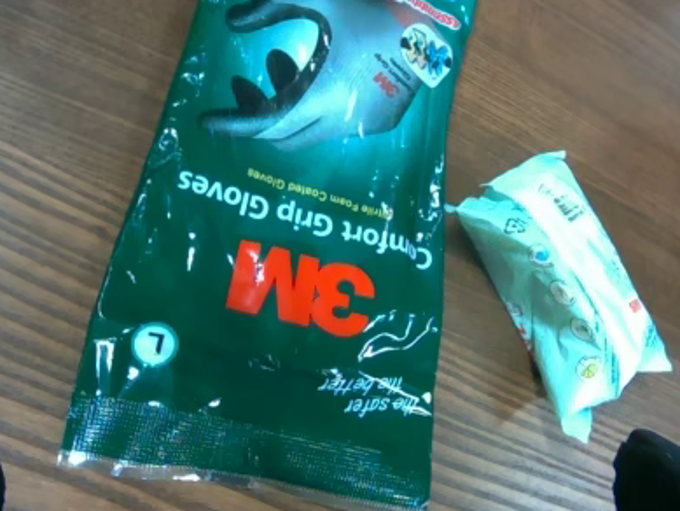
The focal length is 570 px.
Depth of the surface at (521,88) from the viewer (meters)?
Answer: Roughly 0.329 meters.
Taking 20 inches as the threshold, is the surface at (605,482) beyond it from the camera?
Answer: No.
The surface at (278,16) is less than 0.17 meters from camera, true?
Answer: No.
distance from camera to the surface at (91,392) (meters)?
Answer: Roughly 0.192 meters.
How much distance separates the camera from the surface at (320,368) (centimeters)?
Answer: Roughly 22.0 centimeters.
